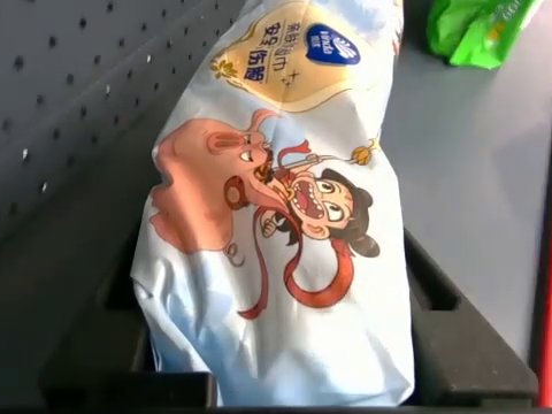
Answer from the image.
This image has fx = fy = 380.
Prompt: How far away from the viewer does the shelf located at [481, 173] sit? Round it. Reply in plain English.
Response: Relative to the camera, the shelf located at [481, 173] sits at a depth of 26cm.

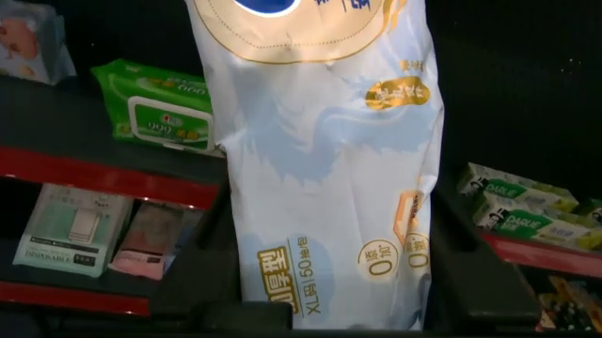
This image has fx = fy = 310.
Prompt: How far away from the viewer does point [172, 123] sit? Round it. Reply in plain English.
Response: Relative to the camera, point [172, 123] sits at a depth of 42cm.

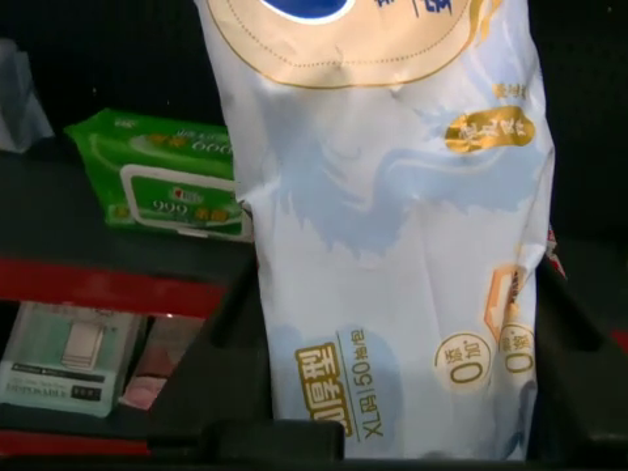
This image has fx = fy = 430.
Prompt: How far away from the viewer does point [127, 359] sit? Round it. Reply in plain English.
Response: Relative to the camera, point [127, 359] sits at a depth of 74cm.

